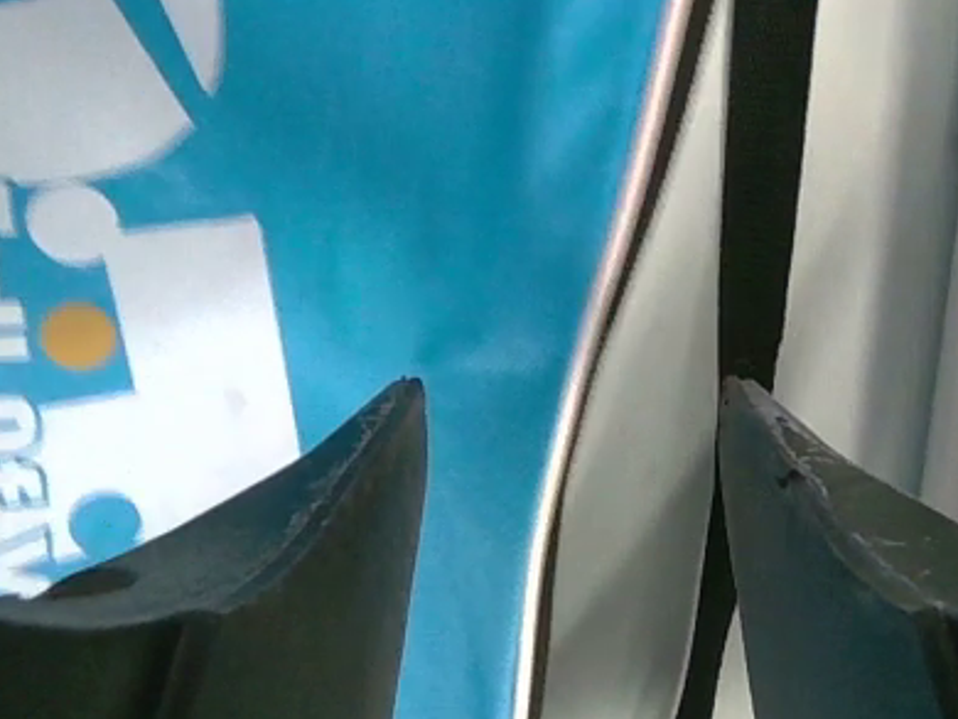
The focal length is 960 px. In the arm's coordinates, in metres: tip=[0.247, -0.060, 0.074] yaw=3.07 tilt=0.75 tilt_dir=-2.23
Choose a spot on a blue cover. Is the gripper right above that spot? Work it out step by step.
Blue cover: at (224, 28)
Going straight down, the gripper lands at: (441, 306)
Gap right in the image ≈ -0.038 m
Gap up in the image ≈ 0.057 m
Image right, in the arm's axes = (cos(yaw), sin(yaw)) = (cos(3.07), sin(3.07)) = (-0.997, 0.072)
Image up, in the arm's axes = (-sin(yaw), cos(yaw)) = (-0.072, -0.997)
Move = gap right × image right + gap up × image up = -0.038 × (-0.997, 0.072) + 0.057 × (-0.072, -0.997) = (0.034, -0.060) m
New position = tip + move = (0.247, -0.060) + (0.034, -0.060) = (0.281, -0.120) m
Length of the move = √(0.034² + (-0.060)²) = 0.069 m
Lined up (within 0.02 m)? 0.069 ≥ 0.02, so no
